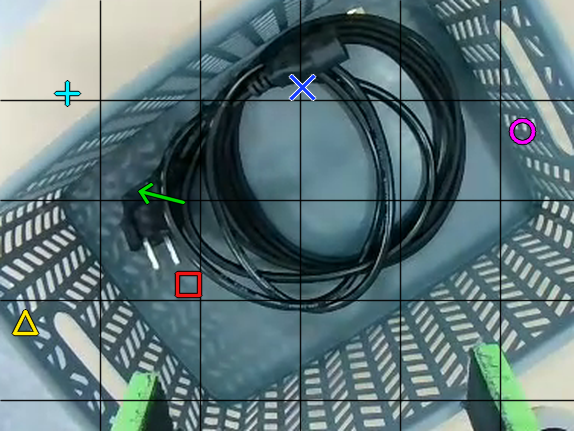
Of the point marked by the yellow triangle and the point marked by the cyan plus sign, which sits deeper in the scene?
The point marked by the cyan plus sign is deeper.
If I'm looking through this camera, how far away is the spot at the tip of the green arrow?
Around 35.1 cm.
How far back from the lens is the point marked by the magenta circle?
The point marked by the magenta circle sits about 31.1 cm away.
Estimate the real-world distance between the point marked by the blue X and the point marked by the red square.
They're about 15.2 cm apart.
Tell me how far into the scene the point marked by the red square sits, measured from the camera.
37.0 cm from the camera.
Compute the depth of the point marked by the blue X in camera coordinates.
33.9 cm or so.
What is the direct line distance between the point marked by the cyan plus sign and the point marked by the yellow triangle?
They're about 15.6 cm apart.
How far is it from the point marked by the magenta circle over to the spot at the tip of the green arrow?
Roughly 24.5 cm in a straight line.
